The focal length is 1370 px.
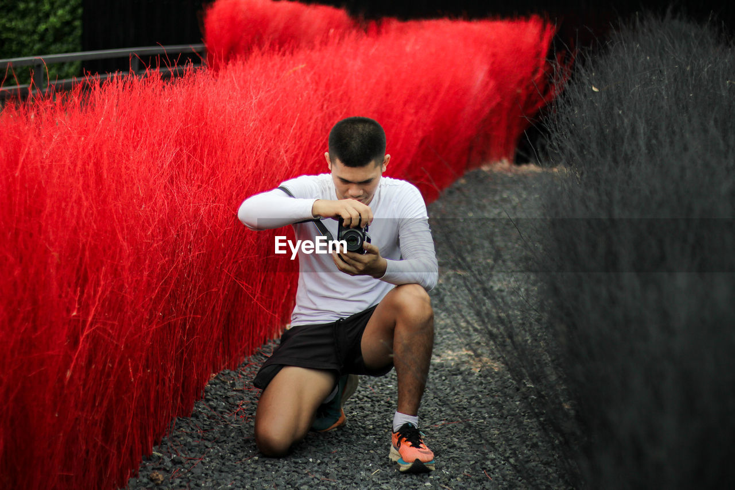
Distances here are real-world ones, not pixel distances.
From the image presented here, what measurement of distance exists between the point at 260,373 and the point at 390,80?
520 centimetres

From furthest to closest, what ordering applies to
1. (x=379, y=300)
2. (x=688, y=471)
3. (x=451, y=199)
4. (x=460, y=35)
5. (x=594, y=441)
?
(x=460, y=35) > (x=451, y=199) > (x=379, y=300) > (x=594, y=441) > (x=688, y=471)

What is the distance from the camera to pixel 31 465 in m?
3.14

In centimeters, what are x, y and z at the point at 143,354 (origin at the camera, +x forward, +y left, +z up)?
(374, 61, -30)

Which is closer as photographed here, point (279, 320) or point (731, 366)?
point (731, 366)

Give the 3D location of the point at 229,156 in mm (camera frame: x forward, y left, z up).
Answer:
(5352, 541, 347)

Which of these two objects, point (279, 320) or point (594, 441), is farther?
point (279, 320)

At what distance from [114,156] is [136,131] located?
2.77 ft

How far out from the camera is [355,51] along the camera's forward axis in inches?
456

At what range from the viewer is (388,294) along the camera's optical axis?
444 cm

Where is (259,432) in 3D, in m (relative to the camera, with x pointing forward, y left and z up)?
(4.34, 0.34, -0.60)

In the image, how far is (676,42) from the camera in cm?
862

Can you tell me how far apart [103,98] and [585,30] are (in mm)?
9709

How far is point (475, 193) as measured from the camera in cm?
1206

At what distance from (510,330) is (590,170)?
167 cm

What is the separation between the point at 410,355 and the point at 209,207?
931 mm

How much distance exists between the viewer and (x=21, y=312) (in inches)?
120

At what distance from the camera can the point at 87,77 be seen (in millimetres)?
6422

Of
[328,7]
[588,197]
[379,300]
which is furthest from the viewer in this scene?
[328,7]

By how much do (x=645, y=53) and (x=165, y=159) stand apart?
5.18 meters

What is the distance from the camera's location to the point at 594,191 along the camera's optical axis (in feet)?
13.3

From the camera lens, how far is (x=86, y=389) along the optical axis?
3.41 meters

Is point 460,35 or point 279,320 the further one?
point 460,35
